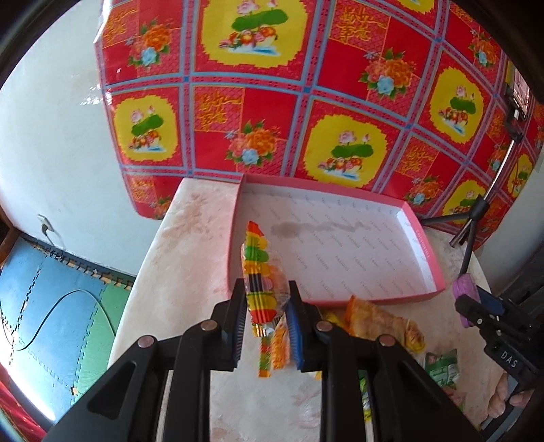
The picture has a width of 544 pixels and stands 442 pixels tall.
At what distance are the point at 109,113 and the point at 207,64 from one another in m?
0.17

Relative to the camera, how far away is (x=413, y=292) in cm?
21.6

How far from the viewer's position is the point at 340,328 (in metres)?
0.07

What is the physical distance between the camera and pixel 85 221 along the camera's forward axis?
16.93 inches

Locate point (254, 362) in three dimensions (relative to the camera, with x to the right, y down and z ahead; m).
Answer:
(-0.007, 0.113, 0.153)

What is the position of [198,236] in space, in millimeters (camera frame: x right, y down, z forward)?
(-74, 6, 231)

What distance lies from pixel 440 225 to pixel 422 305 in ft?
0.72

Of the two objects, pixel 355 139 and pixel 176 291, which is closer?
pixel 176 291

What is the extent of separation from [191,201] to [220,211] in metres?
0.04

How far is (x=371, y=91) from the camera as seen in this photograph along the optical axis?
0.18 metres

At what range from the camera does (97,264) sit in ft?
2.11

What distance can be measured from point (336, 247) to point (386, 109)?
19.1cm

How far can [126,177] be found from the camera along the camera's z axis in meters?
0.31

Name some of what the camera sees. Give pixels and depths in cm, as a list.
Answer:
- pink box (422,245): 24.8 cm
- orange cracker packet (377,320): 15.3 cm

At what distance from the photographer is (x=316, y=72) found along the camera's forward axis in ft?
0.58

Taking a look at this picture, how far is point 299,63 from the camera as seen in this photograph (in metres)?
0.17

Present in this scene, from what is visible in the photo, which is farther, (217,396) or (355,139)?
(355,139)
